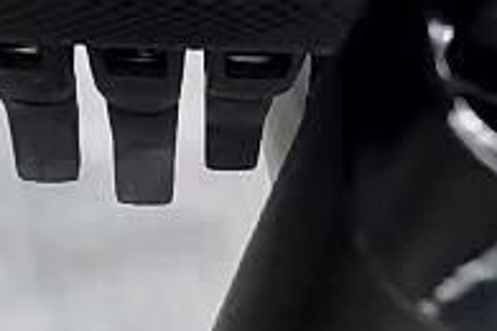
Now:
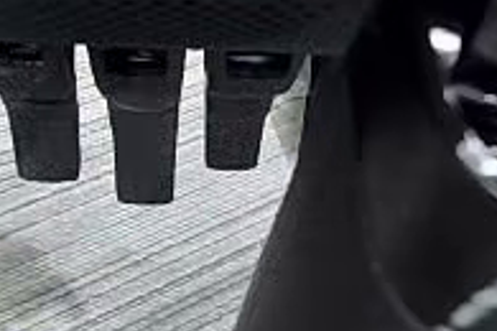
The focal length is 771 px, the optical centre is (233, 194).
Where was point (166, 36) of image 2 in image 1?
on the gripper
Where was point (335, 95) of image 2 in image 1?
on the gripper
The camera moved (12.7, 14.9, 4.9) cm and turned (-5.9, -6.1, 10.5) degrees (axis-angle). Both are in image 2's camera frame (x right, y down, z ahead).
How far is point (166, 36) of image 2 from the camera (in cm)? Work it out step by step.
Match in image 1: it moves with the camera, so can't triangulate
Depth: about 8.5 cm
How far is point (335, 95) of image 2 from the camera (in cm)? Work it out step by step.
Match in image 1: it moves with the camera, so can't triangulate
Depth: about 7.9 cm
